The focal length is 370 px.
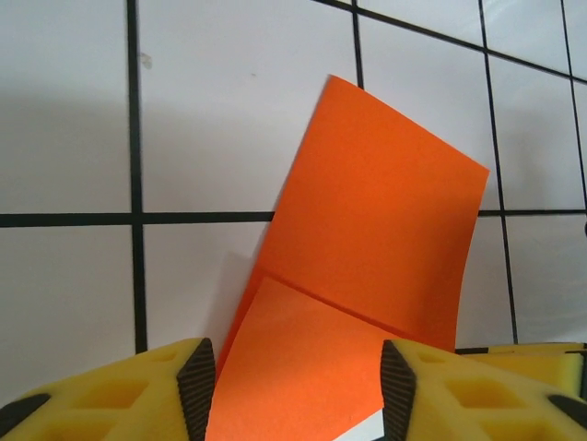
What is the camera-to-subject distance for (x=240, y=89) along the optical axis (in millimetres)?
144

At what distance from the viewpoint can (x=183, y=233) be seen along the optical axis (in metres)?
0.128

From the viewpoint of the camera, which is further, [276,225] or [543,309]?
[543,309]

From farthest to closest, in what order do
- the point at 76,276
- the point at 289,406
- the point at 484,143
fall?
the point at 484,143 > the point at 289,406 > the point at 76,276

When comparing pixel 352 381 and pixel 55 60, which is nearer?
pixel 55 60

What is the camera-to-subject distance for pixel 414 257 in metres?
0.178

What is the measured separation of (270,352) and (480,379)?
0.273 feet

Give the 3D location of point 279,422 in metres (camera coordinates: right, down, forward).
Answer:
(-0.005, 0.076, 0.136)

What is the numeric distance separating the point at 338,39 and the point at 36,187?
138 mm

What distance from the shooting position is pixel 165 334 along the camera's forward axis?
0.122 metres

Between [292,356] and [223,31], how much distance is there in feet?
0.427

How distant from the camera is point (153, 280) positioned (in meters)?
0.122

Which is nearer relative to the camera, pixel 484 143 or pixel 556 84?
pixel 484 143

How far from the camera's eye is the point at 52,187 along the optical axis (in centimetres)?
11.1

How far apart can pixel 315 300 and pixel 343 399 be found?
0.142ft

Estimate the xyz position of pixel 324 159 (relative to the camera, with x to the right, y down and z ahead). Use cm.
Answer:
(1.4, -2.7, 15.9)

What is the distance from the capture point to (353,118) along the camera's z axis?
0.169 metres

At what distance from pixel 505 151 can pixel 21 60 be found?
0.791 feet

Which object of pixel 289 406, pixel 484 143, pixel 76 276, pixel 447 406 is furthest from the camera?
pixel 484 143

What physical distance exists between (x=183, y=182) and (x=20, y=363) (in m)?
0.073

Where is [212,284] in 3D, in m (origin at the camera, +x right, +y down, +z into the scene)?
(-0.029, 0.023, 0.131)

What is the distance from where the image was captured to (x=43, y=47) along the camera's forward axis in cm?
11.4

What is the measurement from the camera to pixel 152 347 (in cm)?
12.0
